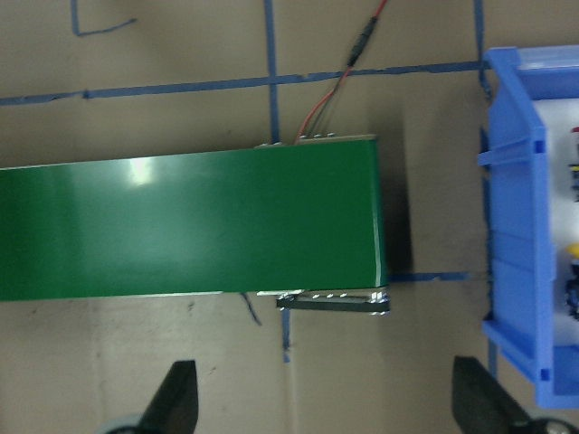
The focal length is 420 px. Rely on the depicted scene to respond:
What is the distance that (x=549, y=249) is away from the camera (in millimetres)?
342

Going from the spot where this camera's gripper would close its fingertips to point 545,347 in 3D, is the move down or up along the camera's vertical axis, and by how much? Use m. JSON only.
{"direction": "down", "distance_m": 0.052}

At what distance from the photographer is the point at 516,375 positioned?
1.593 feet

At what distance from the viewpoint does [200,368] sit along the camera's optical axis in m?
0.526

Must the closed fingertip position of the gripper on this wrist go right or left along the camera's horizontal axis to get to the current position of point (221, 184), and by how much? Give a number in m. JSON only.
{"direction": "left", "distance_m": 0.084}

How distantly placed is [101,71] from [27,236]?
0.215 metres

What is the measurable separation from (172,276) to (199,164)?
12.2 centimetres

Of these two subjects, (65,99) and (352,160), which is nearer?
(352,160)

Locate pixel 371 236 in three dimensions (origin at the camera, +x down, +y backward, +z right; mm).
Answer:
(19, -421, 80)

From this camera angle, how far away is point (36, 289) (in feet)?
1.523

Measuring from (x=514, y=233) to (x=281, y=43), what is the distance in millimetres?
327

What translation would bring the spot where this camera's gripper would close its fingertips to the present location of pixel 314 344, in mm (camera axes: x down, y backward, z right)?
(96, -349, 16)

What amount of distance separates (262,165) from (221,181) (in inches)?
1.84

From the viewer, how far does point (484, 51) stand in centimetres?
46.9

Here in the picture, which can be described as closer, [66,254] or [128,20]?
[66,254]

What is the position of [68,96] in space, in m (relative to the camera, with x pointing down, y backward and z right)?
(-0.151, -0.523, -0.278)

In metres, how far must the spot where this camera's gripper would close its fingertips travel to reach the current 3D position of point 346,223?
0.271

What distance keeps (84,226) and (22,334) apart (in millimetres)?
216

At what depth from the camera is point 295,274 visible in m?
0.431

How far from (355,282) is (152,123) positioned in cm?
30.9

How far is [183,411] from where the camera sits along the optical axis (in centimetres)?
12.9

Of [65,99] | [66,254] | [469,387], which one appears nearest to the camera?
[469,387]

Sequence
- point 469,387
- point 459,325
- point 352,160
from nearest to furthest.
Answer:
point 469,387 → point 352,160 → point 459,325

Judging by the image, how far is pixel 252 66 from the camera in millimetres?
497

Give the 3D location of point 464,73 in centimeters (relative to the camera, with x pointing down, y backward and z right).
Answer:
(-16.1, -47.2, 19.5)

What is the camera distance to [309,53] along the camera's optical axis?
19.25 inches

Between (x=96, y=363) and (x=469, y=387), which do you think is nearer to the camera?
(x=469, y=387)
